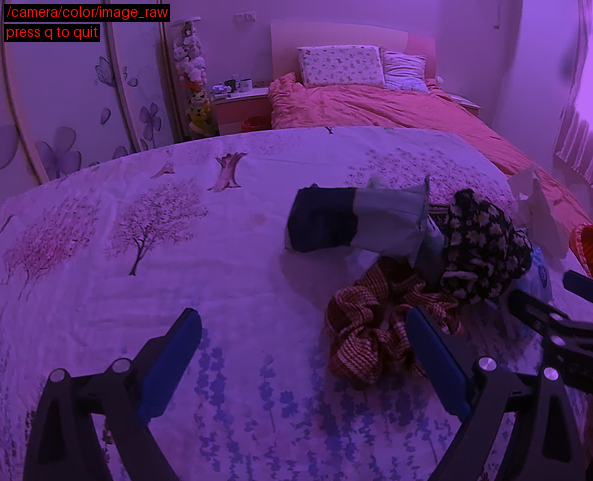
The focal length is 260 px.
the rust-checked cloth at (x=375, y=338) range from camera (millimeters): 131
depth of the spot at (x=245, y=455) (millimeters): 106
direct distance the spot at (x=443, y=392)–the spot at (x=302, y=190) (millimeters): 168
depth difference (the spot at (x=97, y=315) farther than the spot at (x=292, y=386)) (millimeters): 30
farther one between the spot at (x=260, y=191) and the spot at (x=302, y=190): spot at (x=260, y=191)
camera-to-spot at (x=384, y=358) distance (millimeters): 128
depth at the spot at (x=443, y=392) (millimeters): 66
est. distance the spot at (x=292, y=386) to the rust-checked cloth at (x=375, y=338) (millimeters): 57
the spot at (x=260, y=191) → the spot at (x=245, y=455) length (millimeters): 245
